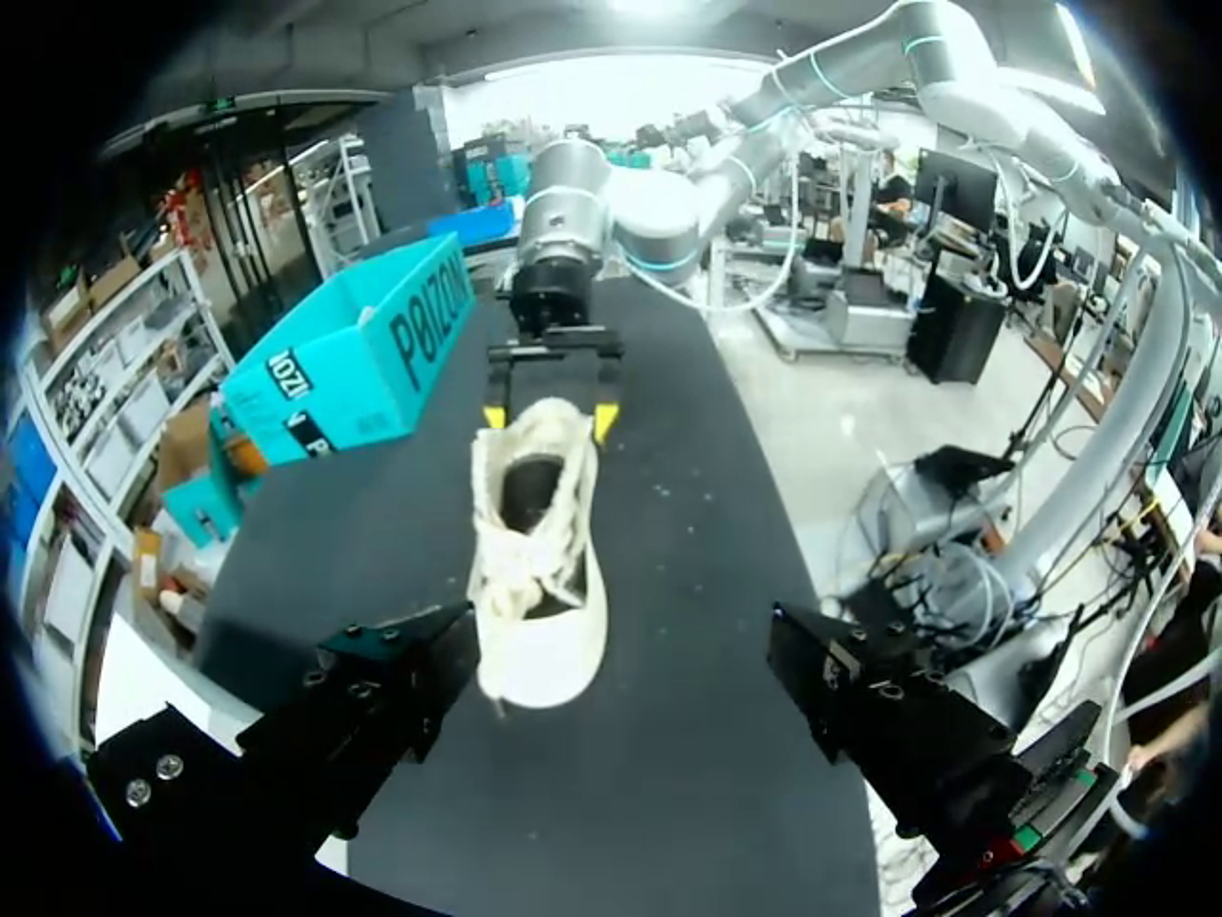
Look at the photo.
[INFO] the shoe span across: 8 cm
[INFO] the shoe depth estimate: 23 cm
